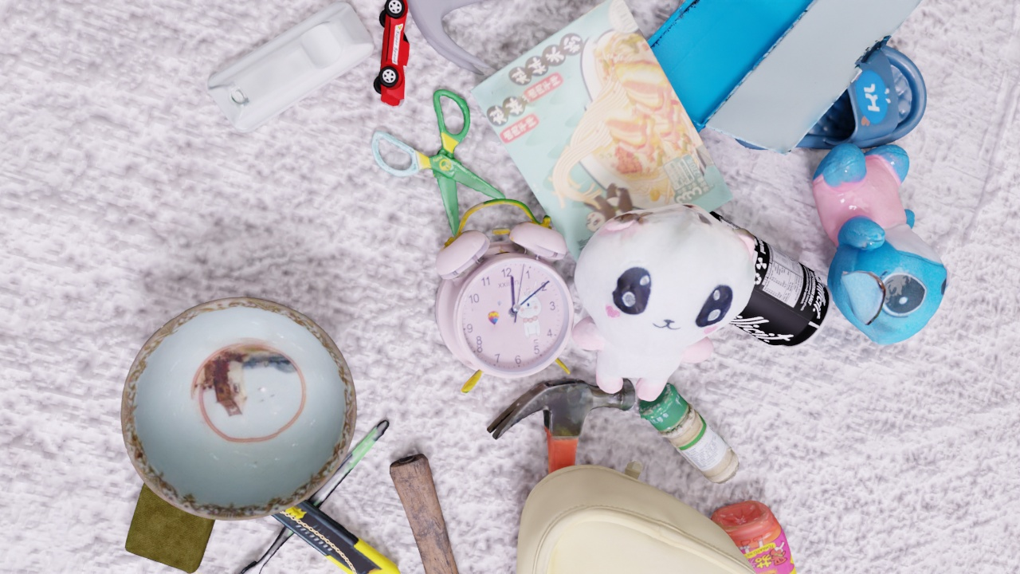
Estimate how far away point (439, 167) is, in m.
0.620
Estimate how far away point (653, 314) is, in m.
0.540
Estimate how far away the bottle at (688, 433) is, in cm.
68.8
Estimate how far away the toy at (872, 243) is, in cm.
67.8
